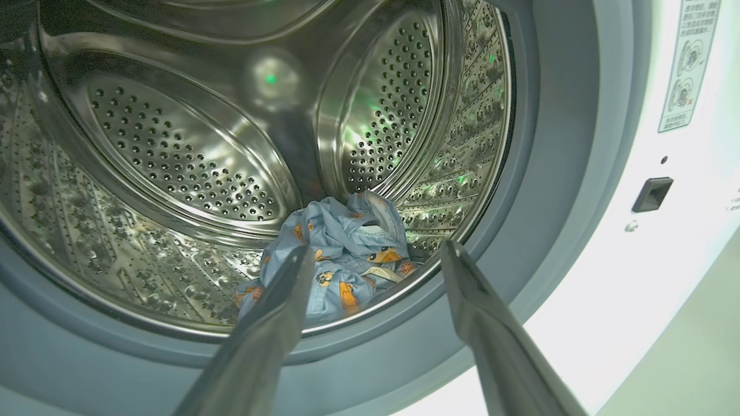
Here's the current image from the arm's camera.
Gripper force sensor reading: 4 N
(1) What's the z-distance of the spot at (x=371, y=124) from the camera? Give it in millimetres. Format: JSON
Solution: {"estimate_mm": 489}
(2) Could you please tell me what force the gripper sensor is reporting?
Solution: It reports 4 N.
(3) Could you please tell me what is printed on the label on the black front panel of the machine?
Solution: The front panel is actually white, and its label has small printed text with little diagrams below it.
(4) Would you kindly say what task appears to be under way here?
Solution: The gripper seems to be either loading laundry into the washing machine or taking it out.
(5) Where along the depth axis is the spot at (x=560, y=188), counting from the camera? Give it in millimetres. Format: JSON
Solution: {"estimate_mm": 176}
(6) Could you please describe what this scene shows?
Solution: The view looks into the shiny, perforated metal drum of a front-loading washing machine with a white body and a grey-blue rim around the opening. A crumpled blue cloth with orange patterned spots lies at the bottom of the drum. Two gripper fingers extend into the view from the bottom edge.
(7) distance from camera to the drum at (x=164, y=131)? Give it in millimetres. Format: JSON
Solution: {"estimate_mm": 421}
